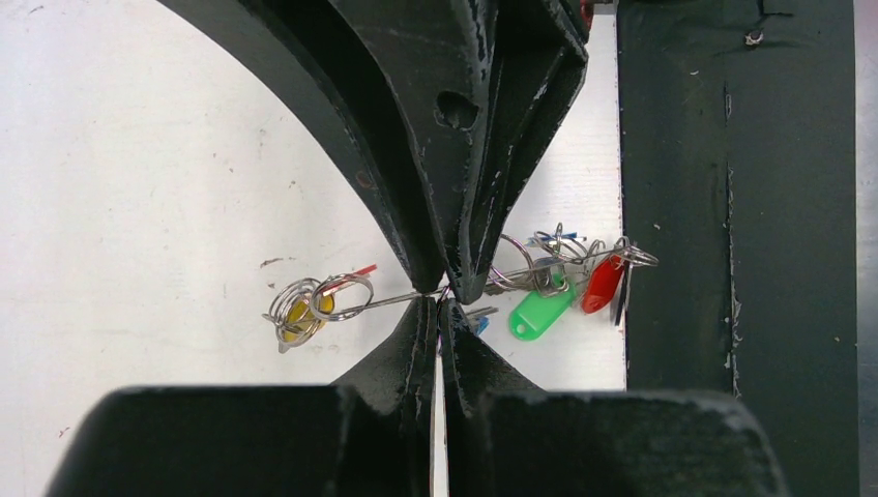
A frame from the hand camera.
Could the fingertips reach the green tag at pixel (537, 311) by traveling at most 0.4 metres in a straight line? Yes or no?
Yes.
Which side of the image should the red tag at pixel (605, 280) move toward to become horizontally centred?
Left.
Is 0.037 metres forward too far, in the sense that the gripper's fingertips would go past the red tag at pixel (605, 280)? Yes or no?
No.
